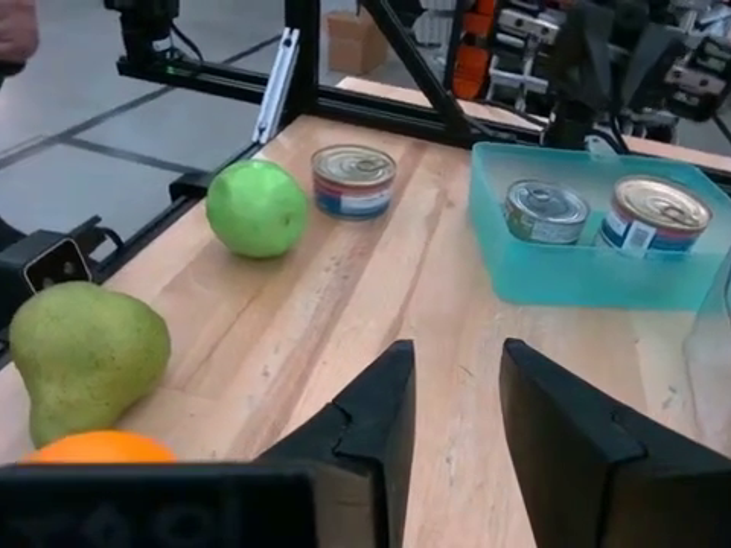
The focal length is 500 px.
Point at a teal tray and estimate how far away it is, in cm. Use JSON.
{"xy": [582, 274], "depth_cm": 41.6}
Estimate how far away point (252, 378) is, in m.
0.33
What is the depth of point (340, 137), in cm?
63.5
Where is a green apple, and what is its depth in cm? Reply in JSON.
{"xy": [258, 206], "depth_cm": 38.6}
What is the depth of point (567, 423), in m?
0.07
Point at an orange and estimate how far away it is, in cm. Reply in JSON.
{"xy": [105, 446], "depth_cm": 20.0}
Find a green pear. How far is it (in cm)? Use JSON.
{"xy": [89, 335], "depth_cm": 26.1}
